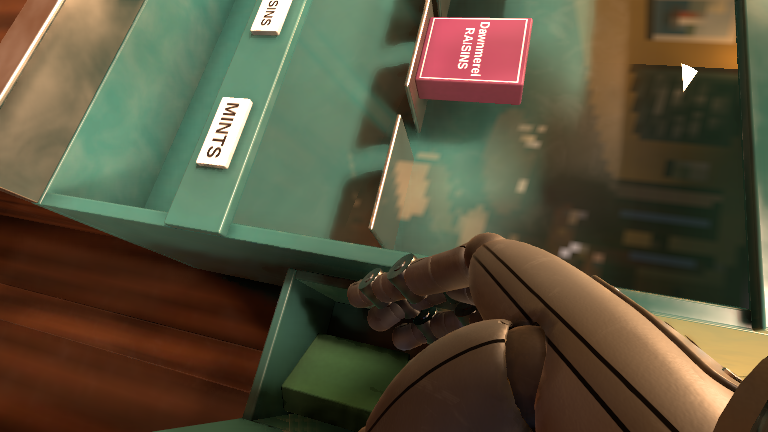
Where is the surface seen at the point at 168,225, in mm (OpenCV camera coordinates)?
(-160, 7, 312)

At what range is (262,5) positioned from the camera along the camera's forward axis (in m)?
0.365

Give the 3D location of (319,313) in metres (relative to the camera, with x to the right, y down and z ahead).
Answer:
(-0.060, 0.091, 0.393)

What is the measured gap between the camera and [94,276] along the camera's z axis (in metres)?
0.619

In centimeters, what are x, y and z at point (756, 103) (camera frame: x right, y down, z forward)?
(22.2, -6.7, 25.0)

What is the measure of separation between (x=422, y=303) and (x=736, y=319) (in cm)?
17.8

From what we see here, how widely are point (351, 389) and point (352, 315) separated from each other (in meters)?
0.091

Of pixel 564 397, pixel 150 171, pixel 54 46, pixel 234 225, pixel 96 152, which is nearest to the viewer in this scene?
pixel 564 397

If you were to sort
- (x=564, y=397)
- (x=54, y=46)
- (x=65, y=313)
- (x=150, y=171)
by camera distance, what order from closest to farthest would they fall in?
(x=564, y=397), (x=54, y=46), (x=150, y=171), (x=65, y=313)

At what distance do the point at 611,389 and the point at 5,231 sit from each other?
0.906 meters

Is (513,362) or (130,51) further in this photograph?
(130,51)

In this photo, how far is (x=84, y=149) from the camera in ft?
1.275

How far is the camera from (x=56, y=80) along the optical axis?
1.171 ft

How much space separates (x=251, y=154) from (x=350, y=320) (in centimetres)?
19.0

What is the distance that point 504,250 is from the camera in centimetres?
10.5

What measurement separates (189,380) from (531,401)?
561mm

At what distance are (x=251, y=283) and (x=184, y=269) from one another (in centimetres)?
10.9

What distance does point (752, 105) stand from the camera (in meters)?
0.251

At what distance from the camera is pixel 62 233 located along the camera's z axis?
26.06 inches

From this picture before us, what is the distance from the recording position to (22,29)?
32.4cm

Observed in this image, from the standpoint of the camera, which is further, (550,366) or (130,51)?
(130,51)

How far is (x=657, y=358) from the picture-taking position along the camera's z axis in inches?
2.44

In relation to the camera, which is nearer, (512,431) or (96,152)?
(512,431)
